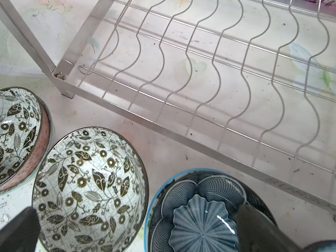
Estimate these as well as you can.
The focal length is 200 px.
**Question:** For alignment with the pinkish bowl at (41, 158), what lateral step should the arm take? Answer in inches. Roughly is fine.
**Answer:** 4 inches to the left, roughly.

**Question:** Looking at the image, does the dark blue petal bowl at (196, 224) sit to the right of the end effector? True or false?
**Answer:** true

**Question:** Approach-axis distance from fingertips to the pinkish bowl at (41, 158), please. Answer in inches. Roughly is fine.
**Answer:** The pinkish bowl at (41, 158) is 5 inches ahead.

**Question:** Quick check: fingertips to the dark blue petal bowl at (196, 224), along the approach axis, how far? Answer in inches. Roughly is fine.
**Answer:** About 3 inches, forward only.

